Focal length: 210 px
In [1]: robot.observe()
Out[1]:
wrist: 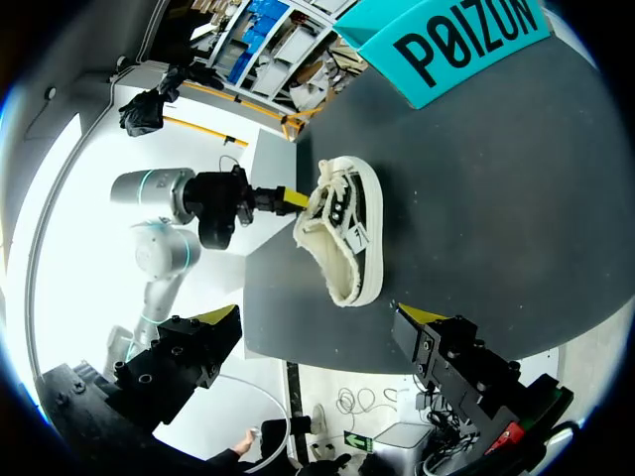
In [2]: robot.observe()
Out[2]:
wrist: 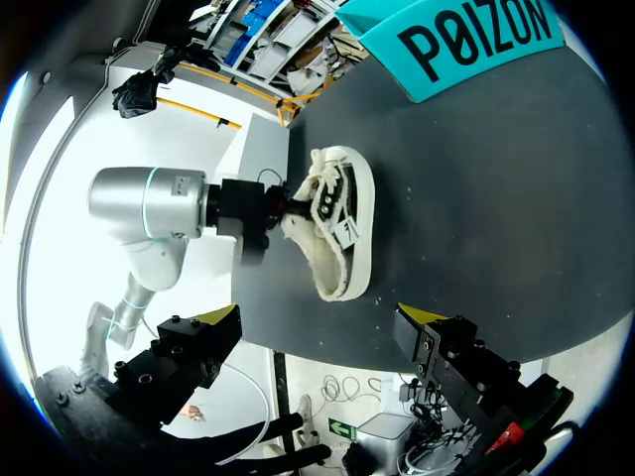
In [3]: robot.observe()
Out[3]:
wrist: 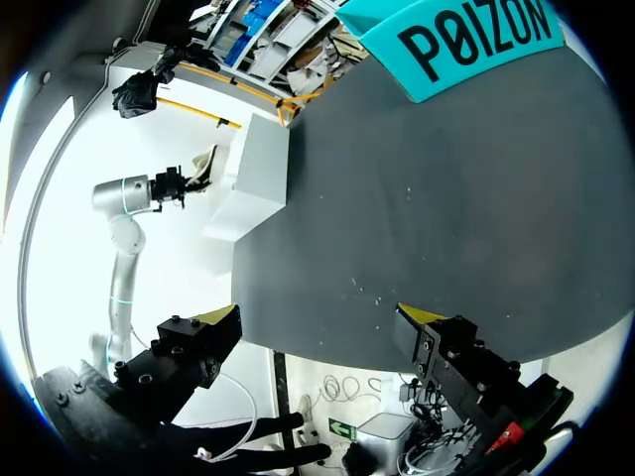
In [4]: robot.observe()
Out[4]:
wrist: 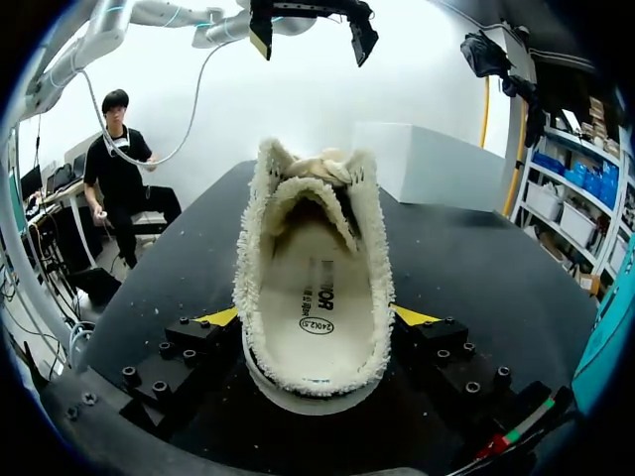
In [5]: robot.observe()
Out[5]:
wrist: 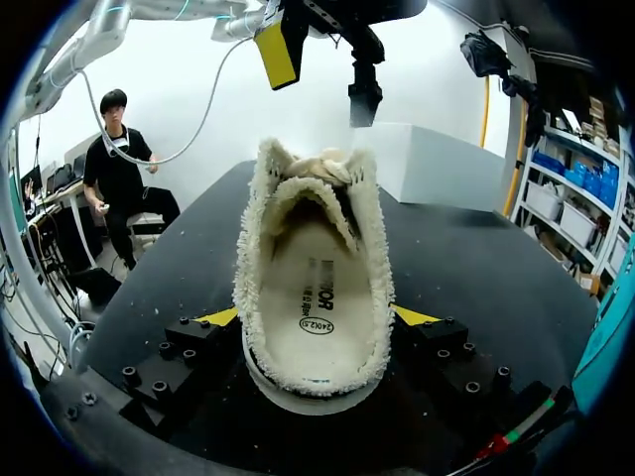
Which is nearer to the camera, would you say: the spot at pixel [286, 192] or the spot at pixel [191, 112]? The spot at pixel [286, 192] is nearer.
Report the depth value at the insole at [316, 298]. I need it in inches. 4.2 inches from the camera.
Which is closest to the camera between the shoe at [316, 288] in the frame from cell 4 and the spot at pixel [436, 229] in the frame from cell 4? The shoe at [316, 288] in the frame from cell 4.
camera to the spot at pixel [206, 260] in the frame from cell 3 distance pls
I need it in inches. I'd estimate 56.3 inches.
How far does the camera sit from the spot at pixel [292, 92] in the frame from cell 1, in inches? Depth: 83.1 inches.
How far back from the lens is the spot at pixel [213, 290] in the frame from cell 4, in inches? It's 5.7 inches away.
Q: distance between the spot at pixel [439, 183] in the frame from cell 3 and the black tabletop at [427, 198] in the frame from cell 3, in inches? The distance is about 1.0 inches.
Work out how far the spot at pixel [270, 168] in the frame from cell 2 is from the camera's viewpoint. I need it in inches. About 20.7 inches from the camera.
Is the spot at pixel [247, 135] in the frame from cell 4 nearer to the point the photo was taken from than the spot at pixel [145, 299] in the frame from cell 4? Nope
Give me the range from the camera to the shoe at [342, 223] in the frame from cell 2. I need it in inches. I'd estimate 11.1 inches.
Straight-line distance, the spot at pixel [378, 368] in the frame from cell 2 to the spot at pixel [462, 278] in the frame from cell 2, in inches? Around 6.7 inches, point to point.
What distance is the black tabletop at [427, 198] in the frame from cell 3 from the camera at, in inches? 9.8 inches or so.
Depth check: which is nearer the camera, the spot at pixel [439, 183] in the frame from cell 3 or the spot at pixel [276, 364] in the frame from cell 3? The spot at pixel [439, 183] in the frame from cell 3 sits closer.
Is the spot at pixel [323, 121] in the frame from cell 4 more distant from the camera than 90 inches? Nope
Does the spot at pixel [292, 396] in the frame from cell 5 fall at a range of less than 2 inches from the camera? Nope
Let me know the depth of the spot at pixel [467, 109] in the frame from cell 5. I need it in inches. It's 42.1 inches away.
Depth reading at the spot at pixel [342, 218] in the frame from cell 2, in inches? 11.1 inches, roughly.
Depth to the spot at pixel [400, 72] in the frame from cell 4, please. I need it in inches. 42.8 inches.
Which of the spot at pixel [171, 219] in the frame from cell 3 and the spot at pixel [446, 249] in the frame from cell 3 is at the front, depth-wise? The spot at pixel [446, 249] in the frame from cell 3 is nearer.
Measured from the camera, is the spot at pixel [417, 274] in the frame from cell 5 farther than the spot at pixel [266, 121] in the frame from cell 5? Nope
